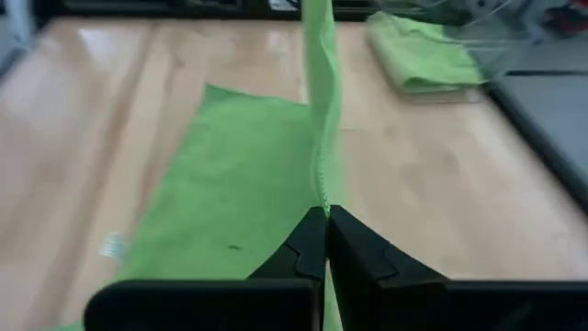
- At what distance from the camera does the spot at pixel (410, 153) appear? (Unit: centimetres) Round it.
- 38 cm from the camera.
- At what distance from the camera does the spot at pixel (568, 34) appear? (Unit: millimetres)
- Approximately 2515 mm.
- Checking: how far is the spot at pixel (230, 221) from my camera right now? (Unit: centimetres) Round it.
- 30 cm, roughly.
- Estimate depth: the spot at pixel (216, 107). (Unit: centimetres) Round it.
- About 41 cm.
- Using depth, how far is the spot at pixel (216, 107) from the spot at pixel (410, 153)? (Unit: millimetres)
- ~268 mm
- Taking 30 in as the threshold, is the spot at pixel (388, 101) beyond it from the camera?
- No
